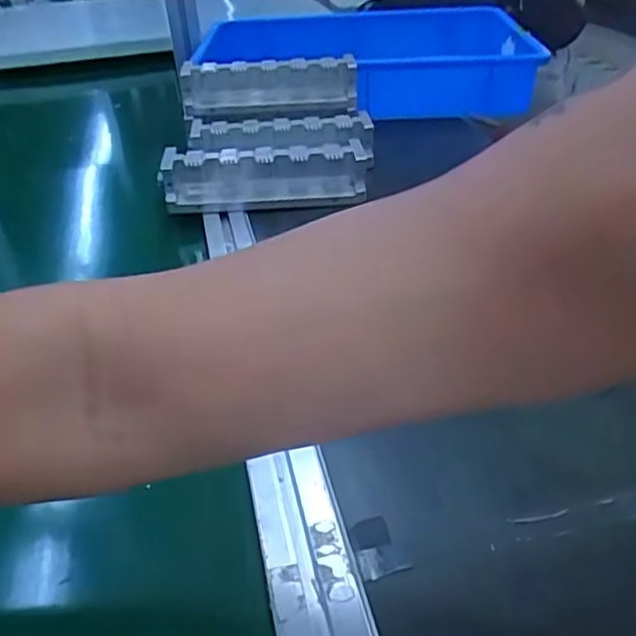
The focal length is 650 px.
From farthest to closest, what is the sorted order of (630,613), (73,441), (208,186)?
(208,186) > (630,613) > (73,441)

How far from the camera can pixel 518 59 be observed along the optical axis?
79.6 centimetres

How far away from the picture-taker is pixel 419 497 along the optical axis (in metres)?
0.330

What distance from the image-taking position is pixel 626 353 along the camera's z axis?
7.28 inches

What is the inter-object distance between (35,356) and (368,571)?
0.582 ft

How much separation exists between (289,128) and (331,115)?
0.193ft

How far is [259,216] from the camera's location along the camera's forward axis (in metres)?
0.618

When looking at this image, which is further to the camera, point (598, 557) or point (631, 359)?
point (598, 557)

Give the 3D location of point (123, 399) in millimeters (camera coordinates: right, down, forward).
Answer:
(-67, 28, 224)

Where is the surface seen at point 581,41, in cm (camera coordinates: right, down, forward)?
(57.2, -60.1, 140.9)

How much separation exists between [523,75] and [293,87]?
0.297 meters

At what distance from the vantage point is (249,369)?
0.204 meters

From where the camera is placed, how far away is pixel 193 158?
608 mm

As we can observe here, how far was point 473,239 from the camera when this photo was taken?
0.614ft

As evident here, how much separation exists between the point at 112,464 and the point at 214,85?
587 mm

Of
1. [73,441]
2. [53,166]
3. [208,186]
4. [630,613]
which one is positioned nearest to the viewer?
[73,441]

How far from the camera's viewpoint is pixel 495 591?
296mm

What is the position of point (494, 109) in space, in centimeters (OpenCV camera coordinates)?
(22.1, -26.0, 81.1)

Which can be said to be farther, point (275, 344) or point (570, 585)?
point (570, 585)

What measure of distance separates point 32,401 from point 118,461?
0.123 feet

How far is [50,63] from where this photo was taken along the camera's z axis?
3.922ft

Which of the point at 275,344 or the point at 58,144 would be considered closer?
the point at 275,344

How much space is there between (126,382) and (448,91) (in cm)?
68.2
